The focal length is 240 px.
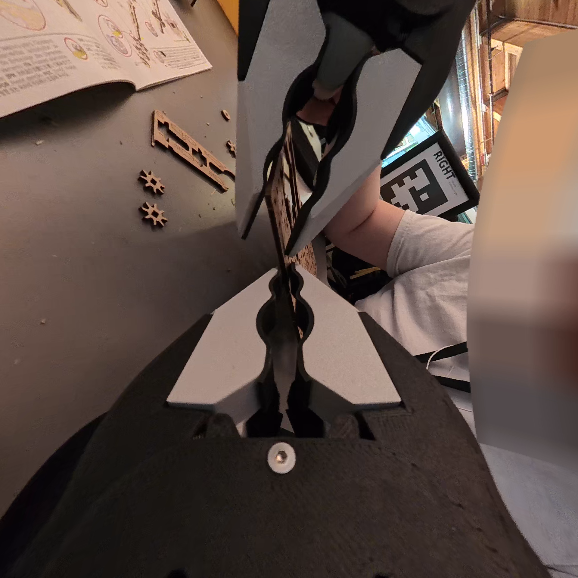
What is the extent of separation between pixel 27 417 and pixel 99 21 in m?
0.222

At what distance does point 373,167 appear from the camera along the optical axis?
117 mm

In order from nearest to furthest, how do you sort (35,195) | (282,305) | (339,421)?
(339,421)
(35,195)
(282,305)

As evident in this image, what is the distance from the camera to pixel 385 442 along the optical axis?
5.6 centimetres

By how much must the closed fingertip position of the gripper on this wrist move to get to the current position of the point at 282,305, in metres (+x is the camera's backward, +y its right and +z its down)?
(-0.077, -0.006, 0.030)

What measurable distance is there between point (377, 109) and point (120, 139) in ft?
0.460

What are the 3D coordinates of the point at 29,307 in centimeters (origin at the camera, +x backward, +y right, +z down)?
(-8.6, -9.2, 0.6)

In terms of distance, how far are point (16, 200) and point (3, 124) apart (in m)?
0.033

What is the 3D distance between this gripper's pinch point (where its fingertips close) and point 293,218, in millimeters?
39

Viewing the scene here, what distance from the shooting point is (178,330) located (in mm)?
132

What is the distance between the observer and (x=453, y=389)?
0.288 meters

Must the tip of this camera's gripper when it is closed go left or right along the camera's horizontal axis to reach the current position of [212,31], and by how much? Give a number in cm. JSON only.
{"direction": "left", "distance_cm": 9.5}

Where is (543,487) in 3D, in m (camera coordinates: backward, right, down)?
(-0.224, 0.236, 0.183)

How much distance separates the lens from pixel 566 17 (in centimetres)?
319.5

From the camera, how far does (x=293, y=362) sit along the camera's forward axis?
0.216m

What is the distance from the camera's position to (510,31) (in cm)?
392.7

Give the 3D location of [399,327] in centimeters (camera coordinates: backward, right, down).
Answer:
(-35.2, 16.1, 5.6)

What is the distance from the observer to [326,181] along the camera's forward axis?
11.5 cm

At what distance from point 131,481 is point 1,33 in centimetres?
16.3

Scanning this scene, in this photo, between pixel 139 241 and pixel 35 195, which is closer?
pixel 35 195

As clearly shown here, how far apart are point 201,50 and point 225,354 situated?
342 mm

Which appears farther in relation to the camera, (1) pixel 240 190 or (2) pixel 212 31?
(2) pixel 212 31

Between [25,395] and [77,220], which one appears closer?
[25,395]

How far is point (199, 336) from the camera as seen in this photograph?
0.281ft

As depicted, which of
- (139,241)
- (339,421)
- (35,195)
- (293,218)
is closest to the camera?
(339,421)

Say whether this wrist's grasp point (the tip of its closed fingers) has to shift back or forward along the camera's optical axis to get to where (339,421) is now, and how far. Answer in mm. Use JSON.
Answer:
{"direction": "back", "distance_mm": 94}

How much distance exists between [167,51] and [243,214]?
20.1cm
